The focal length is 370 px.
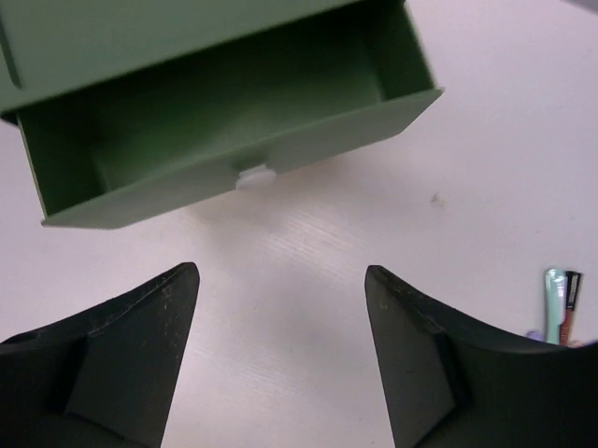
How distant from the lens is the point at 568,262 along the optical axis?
0.362m

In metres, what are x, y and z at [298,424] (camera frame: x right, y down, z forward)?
(0.003, 0.188, 0.350)

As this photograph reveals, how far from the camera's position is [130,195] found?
16.6cm

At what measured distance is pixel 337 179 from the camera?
366mm

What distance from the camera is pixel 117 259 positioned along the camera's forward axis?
0.360 metres

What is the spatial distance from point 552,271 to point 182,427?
395mm

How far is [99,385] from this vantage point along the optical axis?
0.077 metres

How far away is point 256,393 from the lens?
1.155 feet

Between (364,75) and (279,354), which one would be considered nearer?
(364,75)

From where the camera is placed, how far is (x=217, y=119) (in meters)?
0.217

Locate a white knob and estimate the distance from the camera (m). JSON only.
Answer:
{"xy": [253, 176], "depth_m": 0.194}

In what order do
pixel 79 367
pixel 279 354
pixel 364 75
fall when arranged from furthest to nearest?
pixel 279 354 > pixel 364 75 > pixel 79 367

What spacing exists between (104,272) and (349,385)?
26.6 cm

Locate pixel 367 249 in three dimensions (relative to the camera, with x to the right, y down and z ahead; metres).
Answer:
(0.071, 0.020, 0.362)

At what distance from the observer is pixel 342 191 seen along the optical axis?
14.39 inches

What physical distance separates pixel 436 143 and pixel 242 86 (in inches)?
9.14

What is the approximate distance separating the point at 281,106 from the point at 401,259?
210mm

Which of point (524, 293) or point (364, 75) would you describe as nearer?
point (364, 75)

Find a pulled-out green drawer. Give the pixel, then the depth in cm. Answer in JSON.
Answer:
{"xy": [233, 177], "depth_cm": 20.0}
